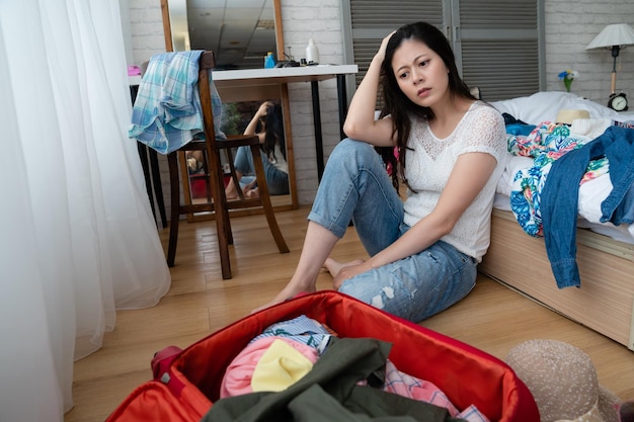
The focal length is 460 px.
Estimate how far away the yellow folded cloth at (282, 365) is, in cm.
63.2
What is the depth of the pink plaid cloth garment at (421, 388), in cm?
67.8
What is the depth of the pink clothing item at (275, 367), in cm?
67.8
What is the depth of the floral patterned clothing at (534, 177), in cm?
115.4
